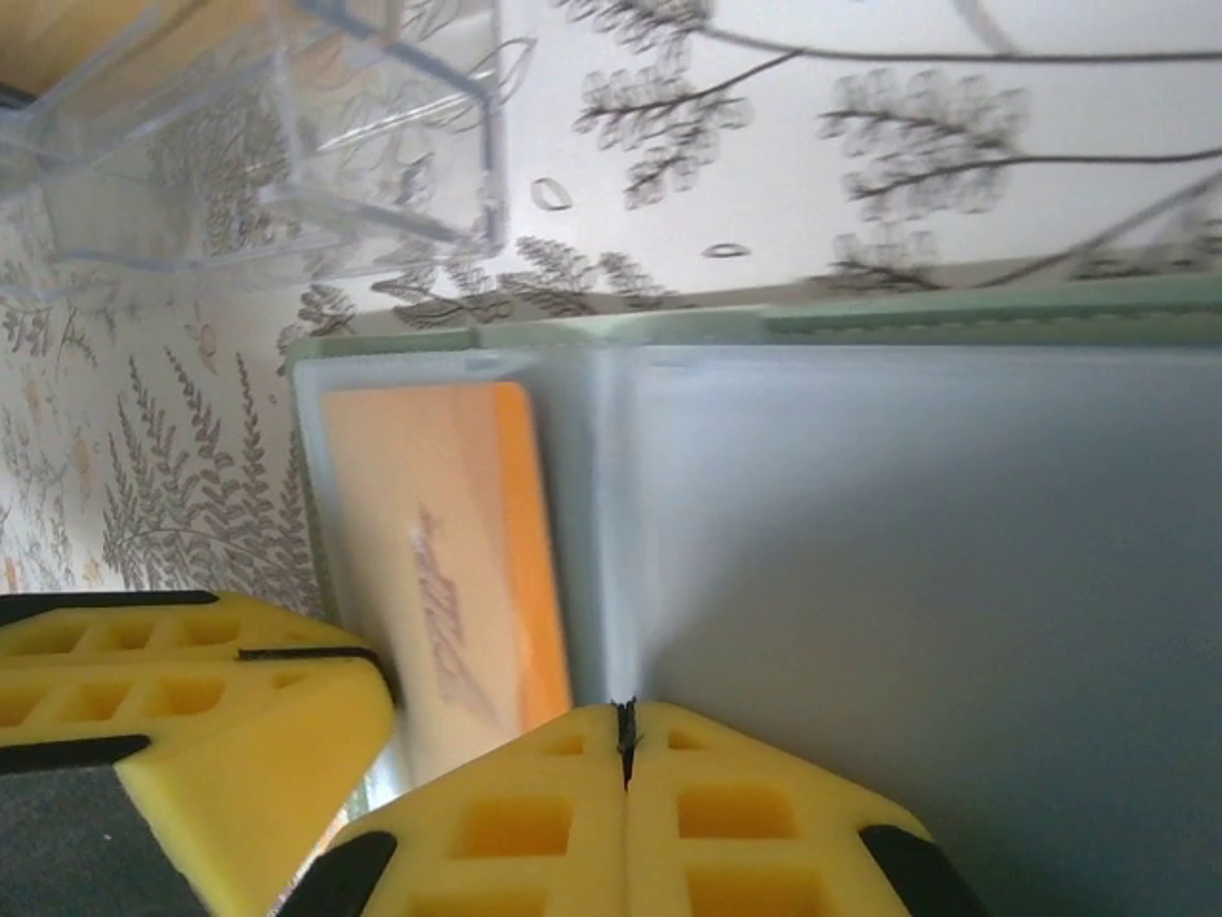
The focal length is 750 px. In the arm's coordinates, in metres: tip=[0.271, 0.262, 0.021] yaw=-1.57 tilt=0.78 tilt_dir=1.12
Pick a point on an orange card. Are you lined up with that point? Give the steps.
Orange card: pixel (440, 482)
Spot straight below the gripper: (662, 720)
Gap right in the image ≈ -0.033 m
Gap up in the image ≈ 0.030 m
Image right, in the arm's axes = (cos(yaw), sin(yaw)) = (cos(-1.57), sin(-1.57)) = (0.001, -1.000)
Image up, in the arm's axes = (-sin(yaw), cos(yaw)) = (1.000, 0.001)
Move = gap right × image right + gap up × image up = -0.033 × (0.001, -1.000) + 0.030 × (1.000, 0.001) = (0.030, 0.033) m
Target = tip + move = (0.271, 0.262) + (0.030, 0.033) = (0.301, 0.295) m
Distance to move = √(0.030² + 0.033²) = 0.045 m
Lined up (within 0.02 m)? 0.045 ≥ 0.02, so no
